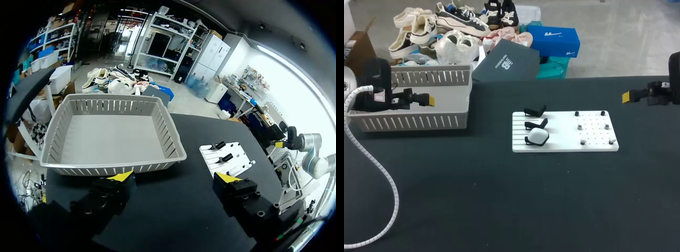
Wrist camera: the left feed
The camera sees the basket seen at 113,168 at a depth of 17.2 cm.
A straight line from the basket seen at 113,168 to the spot at pixel 173,70 would be 336.3 cm long.
Of the spot at pixel 166,44 and the spot at pixel 166,78, the one sitting further away is the spot at pixel 166,78.
